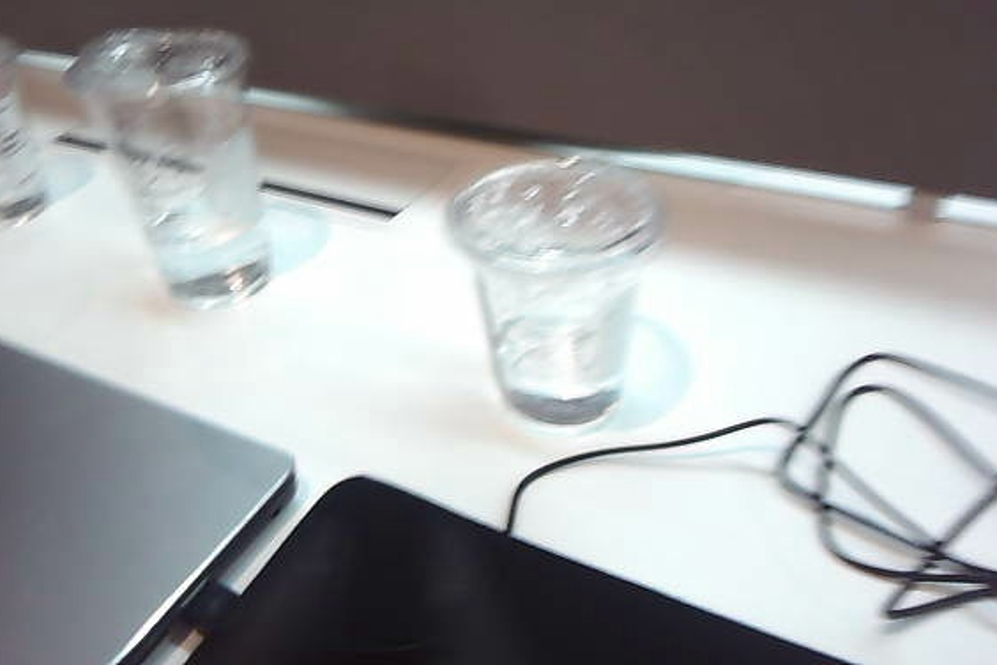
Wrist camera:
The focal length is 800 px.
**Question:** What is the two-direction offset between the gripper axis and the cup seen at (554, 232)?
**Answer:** right: 42 mm, down: 90 mm

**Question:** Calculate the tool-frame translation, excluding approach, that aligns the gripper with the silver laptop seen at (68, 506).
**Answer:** left: 159 mm, down: 188 mm

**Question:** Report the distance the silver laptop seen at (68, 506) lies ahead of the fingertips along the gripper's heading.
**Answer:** 162 mm

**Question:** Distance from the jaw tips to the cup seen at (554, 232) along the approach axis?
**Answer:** 224 mm

